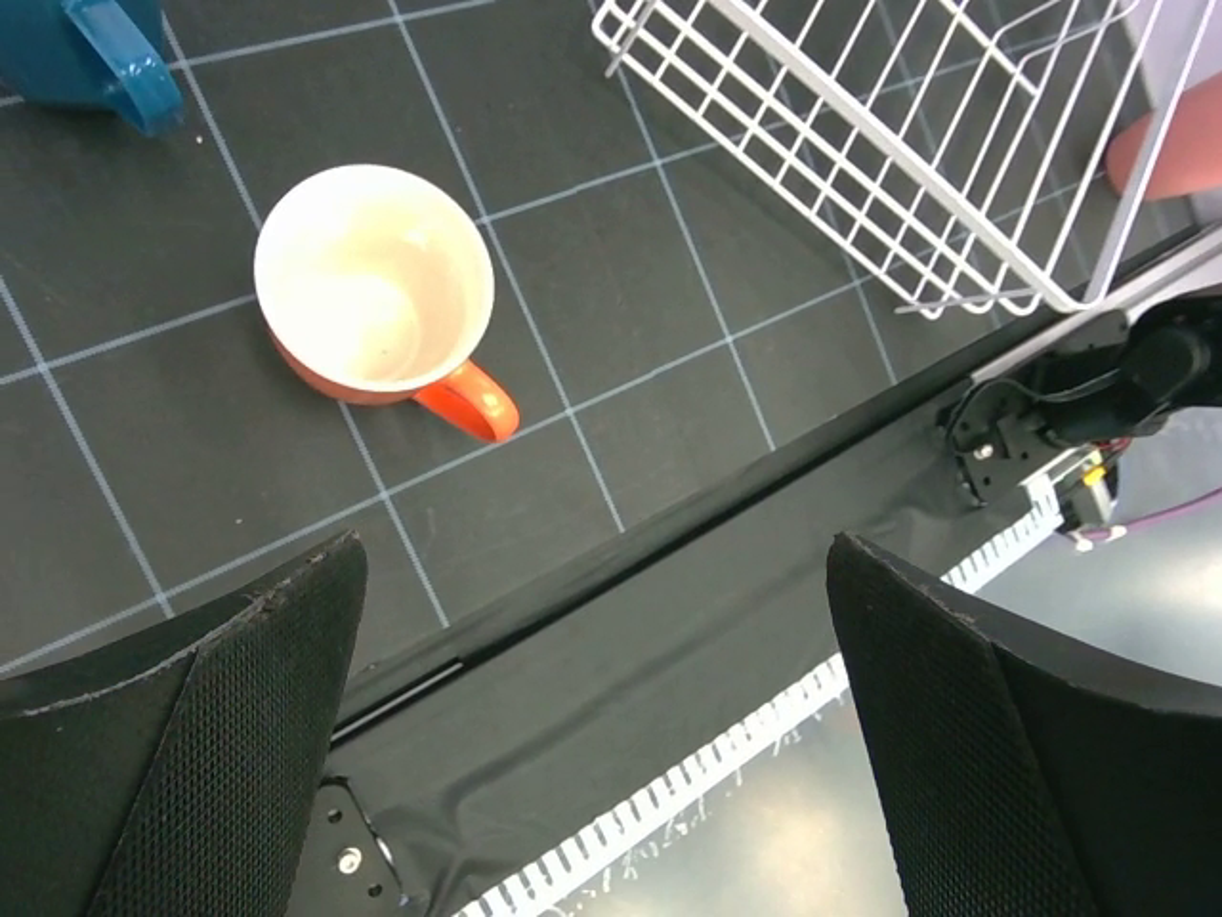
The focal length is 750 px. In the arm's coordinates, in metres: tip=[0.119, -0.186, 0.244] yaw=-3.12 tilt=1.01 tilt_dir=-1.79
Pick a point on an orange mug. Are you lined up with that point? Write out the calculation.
Orange mug: pixel (375, 276)
Spot straight below the gripper: (426, 539)
Gap right in the picture ~ -0.029 m
Gap up in the picture ~ 0.124 m
Picture right, in the arm's axes = (cos(yaw), sin(yaw)) = (cos(-3.12), sin(-3.12)) = (-1.000, -0.022)
Picture up, in the arm's axes = (-sin(yaw), cos(yaw)) = (0.022, -1.000)
Move = gap right * picture right + gap up * picture up = -0.029 * (-1.000, -0.022) + 0.124 * (0.022, -1.000) = (0.032, -0.123) m
Target = tip + move = (0.119, -0.186) + (0.032, -0.123) = (0.151, -0.309) m
Length of the move = sqrt(0.032**2 + (-0.123)**2) = 0.127 m
Lined up (within 0.02 m)? 0.127 >= 0.02, so no
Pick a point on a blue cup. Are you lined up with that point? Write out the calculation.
Blue cup: pixel (69, 52)
Spot straight below the gripper: (426, 539)
Gap right in the picture ~ -0.138 m
Gap up in the picture ~ 0.172 m
Picture right, in the arm's axes = (cos(yaw), sin(yaw)) = (cos(-3.12), sin(-3.12)) = (-1.000, -0.022)
Picture up, in the arm's axes = (-sin(yaw), cos(yaw)) = (0.022, -1.000)
Move = gap right * picture right + gap up * picture up = -0.138 * (-1.000, -0.022) + 0.172 * (0.022, -1.000) = (0.142, -0.169) m
Target = tip + move = (0.119, -0.186) + (0.142, -0.169) = (0.261, -0.355) m
Length of the move = sqrt(0.142**2 + (-0.169)**2) = 0.221 m
Lined up (within 0.02 m)? 0.221 >= 0.02, so no
